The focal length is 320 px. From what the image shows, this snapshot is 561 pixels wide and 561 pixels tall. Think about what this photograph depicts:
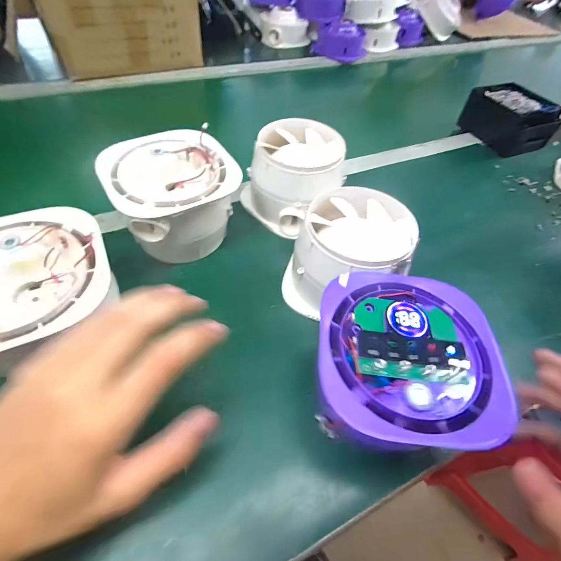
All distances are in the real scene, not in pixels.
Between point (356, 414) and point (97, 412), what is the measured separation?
0.498 feet

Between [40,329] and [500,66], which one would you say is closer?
[40,329]

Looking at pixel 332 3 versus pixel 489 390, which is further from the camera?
pixel 332 3

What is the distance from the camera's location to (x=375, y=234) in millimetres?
334

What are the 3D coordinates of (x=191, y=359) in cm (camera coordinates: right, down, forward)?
(-4.9, 4.4, 17.7)

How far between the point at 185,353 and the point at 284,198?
282mm

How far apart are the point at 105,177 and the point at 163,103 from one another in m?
0.65

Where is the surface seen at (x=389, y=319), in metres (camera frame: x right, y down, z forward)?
(0.087, 0.031, 0.256)

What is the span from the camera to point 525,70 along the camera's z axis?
1376mm

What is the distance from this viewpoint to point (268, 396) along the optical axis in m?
0.38

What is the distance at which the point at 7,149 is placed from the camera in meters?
0.96

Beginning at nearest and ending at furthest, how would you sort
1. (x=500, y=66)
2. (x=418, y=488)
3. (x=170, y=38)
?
(x=170, y=38) → (x=418, y=488) → (x=500, y=66)

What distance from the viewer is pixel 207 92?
0.81 metres

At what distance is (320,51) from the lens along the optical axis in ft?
2.79

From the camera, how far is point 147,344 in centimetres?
17.1

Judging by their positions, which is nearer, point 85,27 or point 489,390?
point 489,390

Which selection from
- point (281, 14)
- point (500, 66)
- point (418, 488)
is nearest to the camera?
point (281, 14)

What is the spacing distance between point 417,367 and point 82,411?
0.698 feet

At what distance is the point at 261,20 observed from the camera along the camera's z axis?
85.6 centimetres

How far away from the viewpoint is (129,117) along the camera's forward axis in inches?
36.91

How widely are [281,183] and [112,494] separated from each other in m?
0.34

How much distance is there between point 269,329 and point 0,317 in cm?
25.8

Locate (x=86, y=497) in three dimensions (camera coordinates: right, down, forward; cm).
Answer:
(-9.4, 10.5, 15.5)
